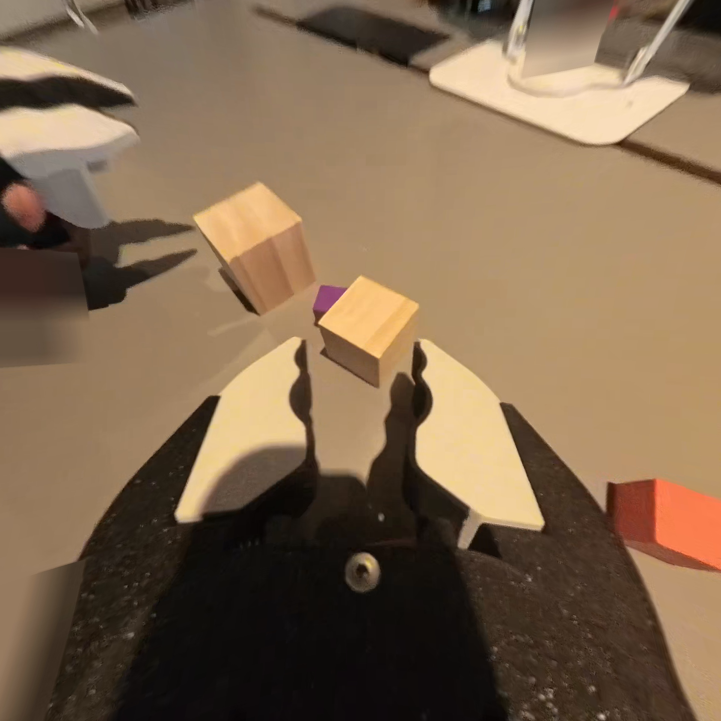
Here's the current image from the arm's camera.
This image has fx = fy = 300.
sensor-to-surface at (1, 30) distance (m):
3.660
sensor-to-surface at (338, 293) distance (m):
0.190
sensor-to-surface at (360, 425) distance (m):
0.169
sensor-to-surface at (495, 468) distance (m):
0.070
